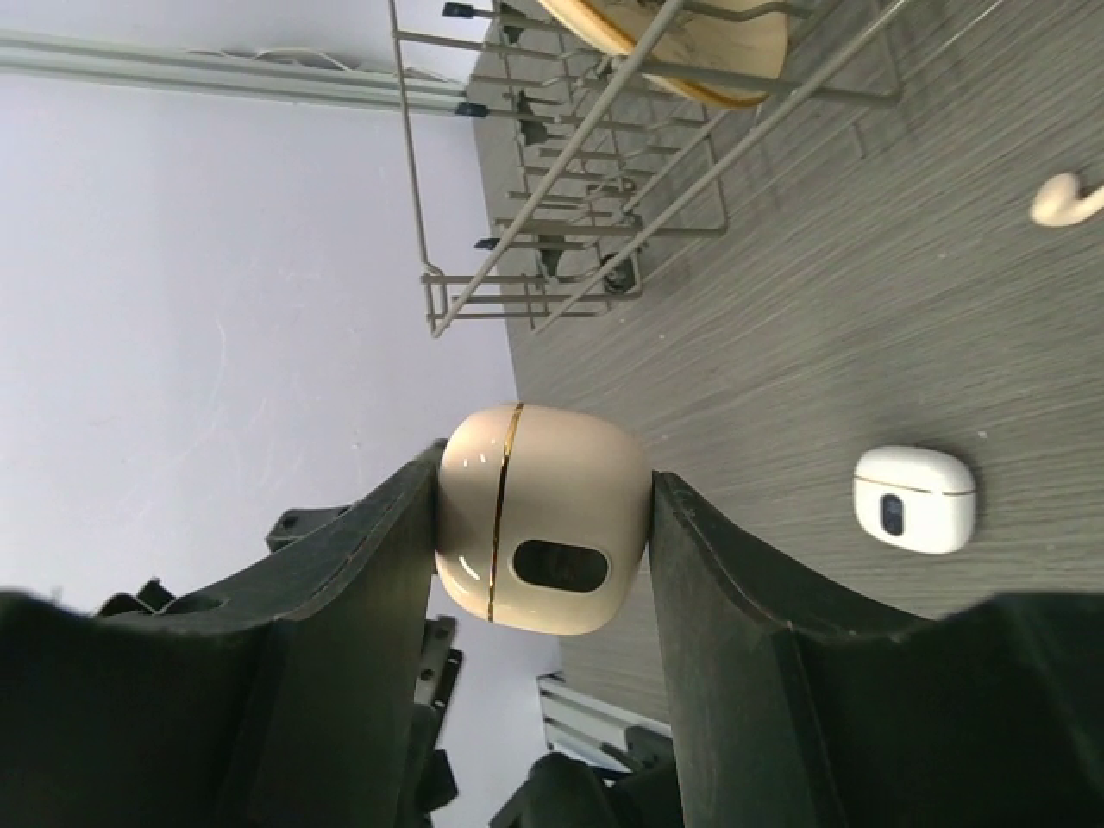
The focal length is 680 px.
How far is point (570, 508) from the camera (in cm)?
12.9
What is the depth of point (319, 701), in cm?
7.8
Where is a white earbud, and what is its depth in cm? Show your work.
Pixel: (1060, 206)
Edge pixels: (1066, 173), (1066, 225)
Size in pixels = 225 - 173 = 52 px
Actual size ≈ 1.8 cm
Distance from the camera = focal length × actual size / size in pixels = 680 × 1.8 / 52 = 23.5 cm
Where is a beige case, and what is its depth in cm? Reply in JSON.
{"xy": [542, 487], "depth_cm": 12.8}
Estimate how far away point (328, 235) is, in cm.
77.4
